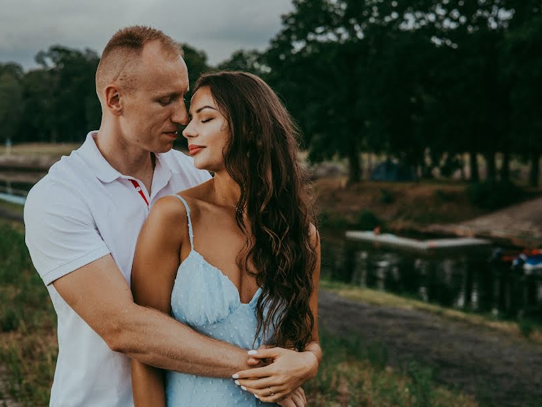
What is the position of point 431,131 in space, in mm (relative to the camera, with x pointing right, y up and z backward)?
(9135, 4097, -36207)

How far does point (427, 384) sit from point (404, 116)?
3163 centimetres

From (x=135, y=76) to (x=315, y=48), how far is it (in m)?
38.9

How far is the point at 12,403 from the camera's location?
562cm

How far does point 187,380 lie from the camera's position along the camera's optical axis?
2378 mm

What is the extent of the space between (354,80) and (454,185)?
893 cm

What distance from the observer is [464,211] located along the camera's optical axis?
109ft

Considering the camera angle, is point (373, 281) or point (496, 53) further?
point (496, 53)

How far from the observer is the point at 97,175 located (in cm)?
247

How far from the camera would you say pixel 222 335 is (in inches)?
93.6

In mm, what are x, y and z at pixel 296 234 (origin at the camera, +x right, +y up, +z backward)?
(104, -126, -2600)

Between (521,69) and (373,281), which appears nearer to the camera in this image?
(373,281)

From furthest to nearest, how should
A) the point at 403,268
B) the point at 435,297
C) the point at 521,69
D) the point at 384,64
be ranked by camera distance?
1. the point at 384,64
2. the point at 521,69
3. the point at 403,268
4. the point at 435,297

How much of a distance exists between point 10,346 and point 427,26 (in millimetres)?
34747

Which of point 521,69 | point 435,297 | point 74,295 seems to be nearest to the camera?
point 74,295

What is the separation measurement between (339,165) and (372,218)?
98.2ft

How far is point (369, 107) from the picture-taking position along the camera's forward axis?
122 feet

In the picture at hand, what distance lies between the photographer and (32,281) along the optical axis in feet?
33.7

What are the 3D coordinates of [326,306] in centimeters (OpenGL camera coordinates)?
(118, -218, -1346)

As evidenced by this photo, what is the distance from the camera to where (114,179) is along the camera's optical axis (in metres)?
2.50

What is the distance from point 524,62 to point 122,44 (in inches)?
1226

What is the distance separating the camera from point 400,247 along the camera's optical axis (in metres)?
26.9
